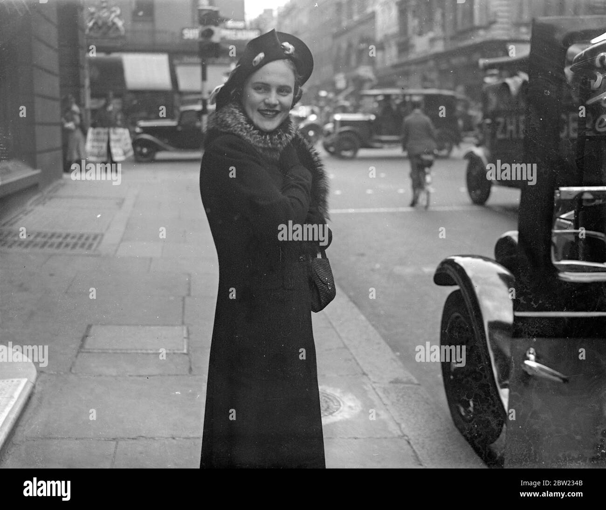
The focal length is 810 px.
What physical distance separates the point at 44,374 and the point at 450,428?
201 centimetres

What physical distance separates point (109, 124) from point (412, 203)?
870 centimetres

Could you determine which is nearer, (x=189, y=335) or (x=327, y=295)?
(x=327, y=295)

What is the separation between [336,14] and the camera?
2992 millimetres

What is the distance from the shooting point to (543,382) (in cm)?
309

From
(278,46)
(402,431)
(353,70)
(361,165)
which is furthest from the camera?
(361,165)

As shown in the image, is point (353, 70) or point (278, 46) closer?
point (278, 46)

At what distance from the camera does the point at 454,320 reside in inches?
150

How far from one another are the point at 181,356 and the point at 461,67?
212 centimetres

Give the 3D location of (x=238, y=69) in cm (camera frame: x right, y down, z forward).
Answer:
(-21, -60, 262)

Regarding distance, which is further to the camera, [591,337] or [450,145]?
[450,145]

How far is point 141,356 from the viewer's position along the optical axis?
400cm

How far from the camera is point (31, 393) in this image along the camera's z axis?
3803 millimetres

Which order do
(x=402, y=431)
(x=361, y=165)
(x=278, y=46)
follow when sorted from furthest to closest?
(x=361, y=165)
(x=402, y=431)
(x=278, y=46)

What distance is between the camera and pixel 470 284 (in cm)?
349

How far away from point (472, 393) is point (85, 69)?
2.16 meters

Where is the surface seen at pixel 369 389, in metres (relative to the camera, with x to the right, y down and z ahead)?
(0.37, 0.73, 4.42)

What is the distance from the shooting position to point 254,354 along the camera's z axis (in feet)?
9.01

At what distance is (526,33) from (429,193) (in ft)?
25.4

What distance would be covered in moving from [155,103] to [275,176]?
683mm

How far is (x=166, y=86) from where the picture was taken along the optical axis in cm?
302

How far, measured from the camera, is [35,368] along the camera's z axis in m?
3.98

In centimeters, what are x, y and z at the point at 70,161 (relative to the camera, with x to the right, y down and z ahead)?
(-86, -35, 301)
